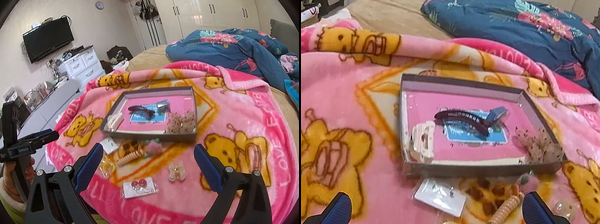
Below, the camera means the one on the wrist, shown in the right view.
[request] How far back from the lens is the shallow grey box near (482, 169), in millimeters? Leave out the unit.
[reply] 303
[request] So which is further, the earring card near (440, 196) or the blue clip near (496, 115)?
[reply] blue clip
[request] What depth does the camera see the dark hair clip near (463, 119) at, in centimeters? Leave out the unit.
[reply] 39.2
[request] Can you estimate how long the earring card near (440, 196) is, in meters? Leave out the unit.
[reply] 0.066
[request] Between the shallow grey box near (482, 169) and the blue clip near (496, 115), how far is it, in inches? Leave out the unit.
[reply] 5.4
